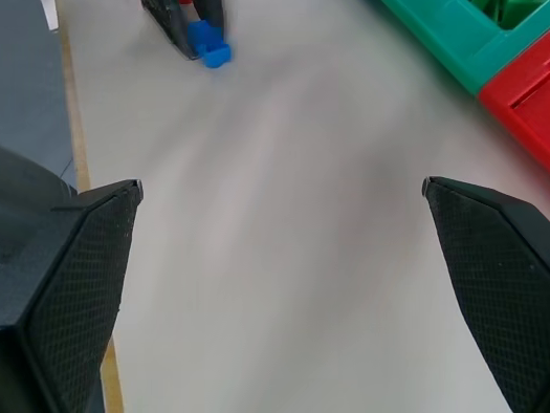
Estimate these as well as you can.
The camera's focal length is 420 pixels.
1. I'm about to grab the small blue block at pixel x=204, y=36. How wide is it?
1.7 cm.
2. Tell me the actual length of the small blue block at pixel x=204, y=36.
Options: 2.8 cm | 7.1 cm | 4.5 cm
2.8 cm
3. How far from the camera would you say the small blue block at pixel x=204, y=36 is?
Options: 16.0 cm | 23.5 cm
23.5 cm
